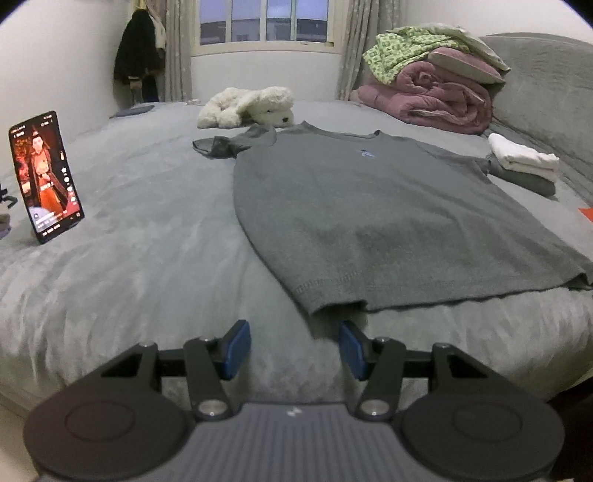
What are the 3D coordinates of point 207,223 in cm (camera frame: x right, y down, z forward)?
(-8.4, -3.7, 25.9)

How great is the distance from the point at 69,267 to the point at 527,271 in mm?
444

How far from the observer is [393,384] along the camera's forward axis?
71mm

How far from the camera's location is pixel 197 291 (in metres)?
0.185

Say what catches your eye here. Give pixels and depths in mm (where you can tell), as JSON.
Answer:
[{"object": "white plush dog", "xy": [248, 108], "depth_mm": 641}, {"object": "lit phone", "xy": [45, 178]}, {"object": "grey T-shirt", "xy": [371, 200], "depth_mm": 297}]

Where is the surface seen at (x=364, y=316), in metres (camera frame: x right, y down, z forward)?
(0.046, 0.036, 0.174)

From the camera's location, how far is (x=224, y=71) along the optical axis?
84.46 inches

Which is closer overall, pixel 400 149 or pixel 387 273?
pixel 387 273

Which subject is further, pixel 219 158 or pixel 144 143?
pixel 144 143

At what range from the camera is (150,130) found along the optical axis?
68.8 cm

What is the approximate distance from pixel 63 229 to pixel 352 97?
247.0 cm

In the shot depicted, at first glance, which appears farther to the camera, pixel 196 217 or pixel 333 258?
pixel 196 217

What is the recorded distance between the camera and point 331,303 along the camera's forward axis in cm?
16.7

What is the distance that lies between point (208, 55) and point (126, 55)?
0.808 m

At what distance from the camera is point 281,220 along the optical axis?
0.251 m

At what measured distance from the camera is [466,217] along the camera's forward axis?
0.249 meters

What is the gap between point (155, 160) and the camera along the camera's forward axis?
16.96 inches

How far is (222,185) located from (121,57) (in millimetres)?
2512
